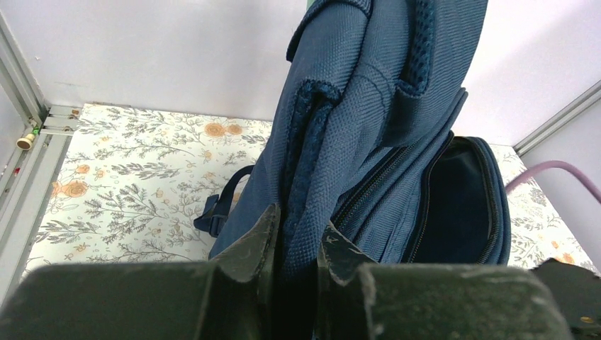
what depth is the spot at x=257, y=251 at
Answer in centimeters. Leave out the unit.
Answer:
8.7
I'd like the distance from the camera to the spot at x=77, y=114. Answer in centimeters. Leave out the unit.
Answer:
56.3
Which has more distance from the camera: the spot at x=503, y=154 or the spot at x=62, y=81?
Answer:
spot at x=503, y=154
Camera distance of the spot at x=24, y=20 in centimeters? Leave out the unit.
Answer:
43.9
